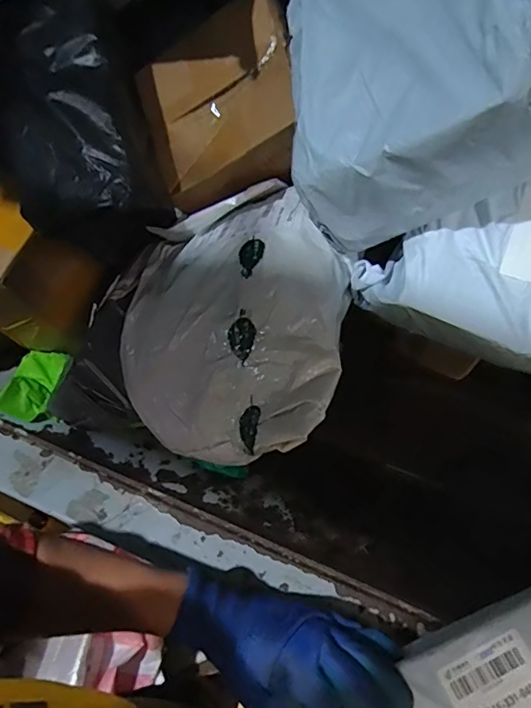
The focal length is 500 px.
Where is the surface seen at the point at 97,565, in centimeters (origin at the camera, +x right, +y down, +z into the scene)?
(-13.5, 17.0, 40.6)

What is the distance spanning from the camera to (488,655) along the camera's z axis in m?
0.395

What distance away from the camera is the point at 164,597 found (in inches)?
15.97

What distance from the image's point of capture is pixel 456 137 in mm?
379

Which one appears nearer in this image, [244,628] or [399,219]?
[244,628]

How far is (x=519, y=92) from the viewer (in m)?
0.344

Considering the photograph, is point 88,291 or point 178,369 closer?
point 178,369

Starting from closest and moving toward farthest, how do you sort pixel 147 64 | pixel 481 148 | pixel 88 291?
pixel 481 148 < pixel 147 64 < pixel 88 291

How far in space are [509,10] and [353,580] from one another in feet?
1.665

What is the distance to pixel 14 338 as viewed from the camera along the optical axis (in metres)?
0.638

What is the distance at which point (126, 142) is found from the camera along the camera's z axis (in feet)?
1.662

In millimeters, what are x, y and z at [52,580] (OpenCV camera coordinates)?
(-162, 172, 383)

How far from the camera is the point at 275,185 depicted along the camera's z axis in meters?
0.539

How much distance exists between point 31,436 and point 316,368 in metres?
0.375

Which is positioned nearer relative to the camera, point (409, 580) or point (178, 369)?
point (178, 369)

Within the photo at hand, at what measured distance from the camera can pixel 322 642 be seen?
38.4 cm

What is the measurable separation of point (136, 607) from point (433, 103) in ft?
1.514

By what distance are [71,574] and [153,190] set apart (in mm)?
354

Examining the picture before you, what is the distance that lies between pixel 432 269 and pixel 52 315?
461 mm

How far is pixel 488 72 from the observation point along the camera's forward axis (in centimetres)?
35.6

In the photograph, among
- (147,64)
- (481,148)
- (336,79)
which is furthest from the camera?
(147,64)

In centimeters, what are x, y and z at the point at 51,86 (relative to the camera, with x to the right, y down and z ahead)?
(-21.6, -27.0, 51.0)

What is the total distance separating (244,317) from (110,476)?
0.257 meters
